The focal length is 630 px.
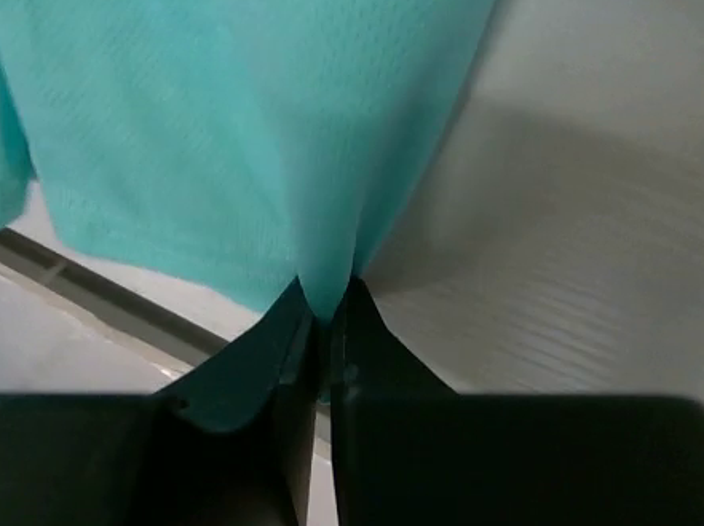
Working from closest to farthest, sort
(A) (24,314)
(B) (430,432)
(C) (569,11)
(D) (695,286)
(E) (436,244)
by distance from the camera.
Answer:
(B) (430,432) < (C) (569,11) < (D) (695,286) < (E) (436,244) < (A) (24,314)

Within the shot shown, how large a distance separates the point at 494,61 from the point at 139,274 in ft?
0.54

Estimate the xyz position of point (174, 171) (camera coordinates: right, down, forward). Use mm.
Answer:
(-43, -22, 151)

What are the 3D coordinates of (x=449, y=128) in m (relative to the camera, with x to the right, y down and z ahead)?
(0.017, -0.023, 0.106)

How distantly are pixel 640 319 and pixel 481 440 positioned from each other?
0.09 metres

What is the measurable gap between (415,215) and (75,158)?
3.85 inches

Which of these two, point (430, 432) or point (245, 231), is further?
point (245, 231)

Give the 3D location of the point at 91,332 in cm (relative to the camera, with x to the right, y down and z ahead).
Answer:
(-11.1, 2.9, 26.9)

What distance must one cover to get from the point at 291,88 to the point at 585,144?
51 mm

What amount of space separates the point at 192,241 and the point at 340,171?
0.07 m

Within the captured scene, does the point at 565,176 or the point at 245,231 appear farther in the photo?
the point at 245,231

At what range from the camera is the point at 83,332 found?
27.4 centimetres

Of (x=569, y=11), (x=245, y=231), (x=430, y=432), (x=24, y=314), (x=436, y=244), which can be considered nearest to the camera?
(x=430, y=432)

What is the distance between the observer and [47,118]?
0.526 feet

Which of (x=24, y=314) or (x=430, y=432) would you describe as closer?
(x=430, y=432)

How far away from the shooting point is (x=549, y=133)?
0.315 ft

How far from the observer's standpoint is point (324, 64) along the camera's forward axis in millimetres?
103

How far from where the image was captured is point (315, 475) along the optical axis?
25.3cm

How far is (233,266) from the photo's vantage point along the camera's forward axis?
6.61 inches

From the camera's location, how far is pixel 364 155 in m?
0.11

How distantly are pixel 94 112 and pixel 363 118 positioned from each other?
3.10 inches

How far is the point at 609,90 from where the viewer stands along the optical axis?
3.39 inches

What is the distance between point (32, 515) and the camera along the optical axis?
0.03m
